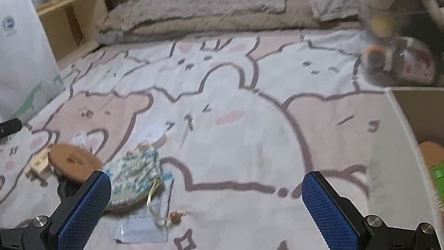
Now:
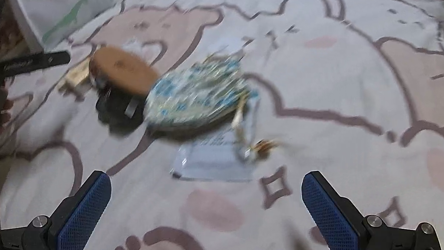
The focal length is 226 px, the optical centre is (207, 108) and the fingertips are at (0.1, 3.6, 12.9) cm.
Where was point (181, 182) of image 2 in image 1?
[122, 245]
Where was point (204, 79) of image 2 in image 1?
[131, 169]
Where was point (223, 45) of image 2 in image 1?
[149, 133]
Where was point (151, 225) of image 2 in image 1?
out of view
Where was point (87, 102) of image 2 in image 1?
[50, 187]
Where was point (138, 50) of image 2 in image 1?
[84, 142]
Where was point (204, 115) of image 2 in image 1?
[131, 197]
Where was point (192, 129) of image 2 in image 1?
[125, 207]
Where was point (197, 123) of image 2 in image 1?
[127, 203]
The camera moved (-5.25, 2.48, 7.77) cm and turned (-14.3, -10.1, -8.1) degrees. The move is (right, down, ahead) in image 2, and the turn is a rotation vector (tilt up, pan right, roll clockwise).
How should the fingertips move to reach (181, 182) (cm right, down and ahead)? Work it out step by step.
Same point in image 1: (122, 245)
Lens distortion: too large to triangulate
Estimated depth ≈ 17.9 cm
Right of the camera ≈ -2.2 cm
Down from the camera ≈ 6.2 cm
From the fingertips = (right, down, depth) - fingertips = (-2.2, 6.2, 17.9) - (0.1, 3.6, 12.9) = (-2.3, 2.6, 5.0) cm
Is that point where the fingertips would close? no
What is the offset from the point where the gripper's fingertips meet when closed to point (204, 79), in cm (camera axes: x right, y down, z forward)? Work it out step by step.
Same point in image 1: (131, 169)
Lens distortion: too large to triangulate
Estimated depth ≈ 23.4 cm
Right of the camera = (x - centre x) * depth / focal length = (204 - 207) * 23.4 / 226 = -0.3 cm
Down from the camera = (y - centre y) * depth / focal length = (79 - 108) * 23.4 / 226 = -3.0 cm
From the fingertips = (right, down, depth) - fingertips = (-0.3, -3.0, 23.4) - (0.1, 3.6, 12.9) = (-0.4, -6.6, 10.5) cm
Is that point where the fingertips would close? no
